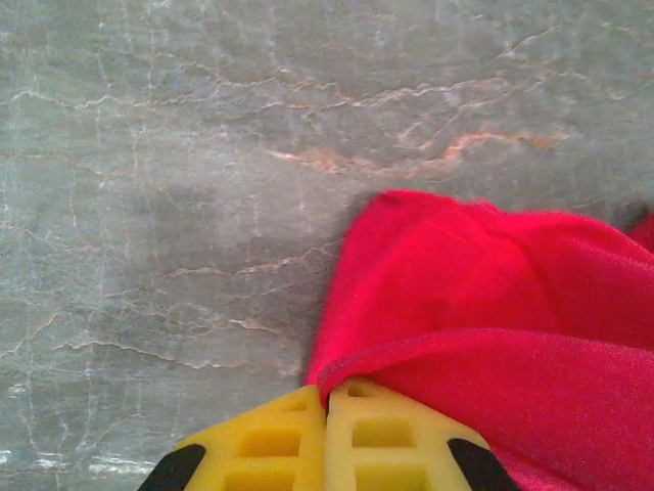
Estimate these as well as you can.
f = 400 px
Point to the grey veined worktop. x=153, y=153
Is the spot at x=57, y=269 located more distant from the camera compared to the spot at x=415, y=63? No
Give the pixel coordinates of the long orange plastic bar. No long orange plastic bar visible
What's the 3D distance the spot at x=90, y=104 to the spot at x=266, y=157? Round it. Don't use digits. Seven centimetres
